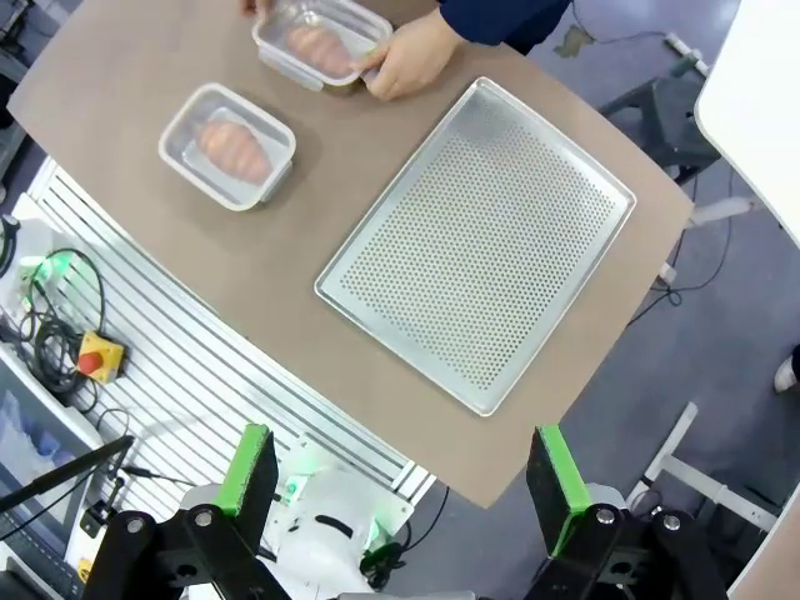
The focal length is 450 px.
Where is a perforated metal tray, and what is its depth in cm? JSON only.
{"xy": [459, 271], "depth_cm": 62.5}
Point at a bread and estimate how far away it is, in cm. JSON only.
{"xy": [229, 144], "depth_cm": 57.3}
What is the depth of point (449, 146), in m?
0.623
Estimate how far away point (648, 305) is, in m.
1.491
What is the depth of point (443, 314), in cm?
62.5
